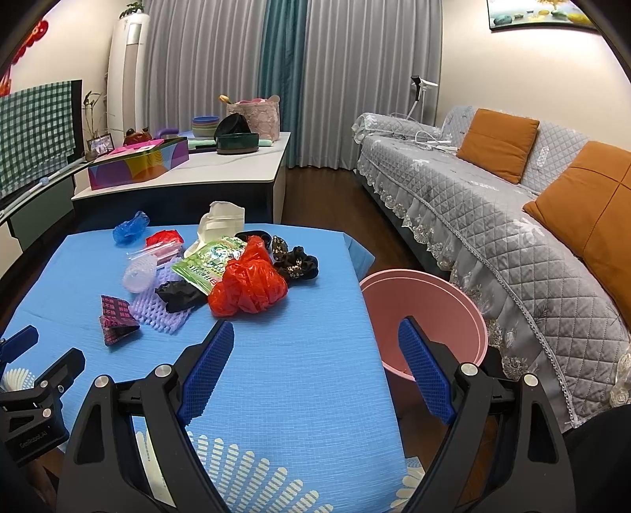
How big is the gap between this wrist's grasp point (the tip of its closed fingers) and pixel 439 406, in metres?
0.079

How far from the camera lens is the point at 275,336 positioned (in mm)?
269

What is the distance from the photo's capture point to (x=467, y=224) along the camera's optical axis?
57.1cm

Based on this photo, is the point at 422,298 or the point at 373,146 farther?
the point at 373,146

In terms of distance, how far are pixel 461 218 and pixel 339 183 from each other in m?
1.374

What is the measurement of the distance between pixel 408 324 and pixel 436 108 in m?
2.575

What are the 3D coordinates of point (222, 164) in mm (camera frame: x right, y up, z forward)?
(-236, 240, 551)

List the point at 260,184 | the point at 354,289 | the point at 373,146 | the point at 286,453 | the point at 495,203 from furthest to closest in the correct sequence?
the point at 373,146
the point at 495,203
the point at 260,184
the point at 354,289
the point at 286,453

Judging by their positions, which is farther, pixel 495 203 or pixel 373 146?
pixel 373 146

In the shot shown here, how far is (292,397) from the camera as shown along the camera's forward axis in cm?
20.8

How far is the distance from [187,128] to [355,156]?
166.3 centimetres

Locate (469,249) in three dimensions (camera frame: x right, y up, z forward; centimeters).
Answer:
(41.3, 2.5, 55.4)

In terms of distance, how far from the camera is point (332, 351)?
0.257 metres

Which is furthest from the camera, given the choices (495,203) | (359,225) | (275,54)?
(275,54)

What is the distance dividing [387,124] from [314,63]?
0.936 meters

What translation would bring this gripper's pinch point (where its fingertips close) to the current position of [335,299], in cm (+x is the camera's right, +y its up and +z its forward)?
(2.7, -1.8, 19.9)

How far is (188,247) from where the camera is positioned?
40.4 centimetres

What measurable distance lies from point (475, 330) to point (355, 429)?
0.295 m

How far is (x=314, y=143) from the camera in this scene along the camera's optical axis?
2.090 m

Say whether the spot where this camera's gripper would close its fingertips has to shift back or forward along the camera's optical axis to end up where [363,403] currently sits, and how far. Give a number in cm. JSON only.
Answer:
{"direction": "forward", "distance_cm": 7.6}

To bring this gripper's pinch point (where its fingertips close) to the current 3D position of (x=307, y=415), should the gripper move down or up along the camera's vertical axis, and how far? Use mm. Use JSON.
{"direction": "down", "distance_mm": 109}

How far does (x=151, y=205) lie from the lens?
43.5 cm

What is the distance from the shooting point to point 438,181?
70.9 centimetres

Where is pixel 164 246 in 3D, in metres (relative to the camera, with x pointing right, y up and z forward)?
(-0.256, 0.022, 0.355)

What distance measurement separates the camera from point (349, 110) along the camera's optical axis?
1.912 meters

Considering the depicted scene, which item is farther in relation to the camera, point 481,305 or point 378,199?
point 378,199

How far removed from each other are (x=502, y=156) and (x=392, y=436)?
1.342 metres
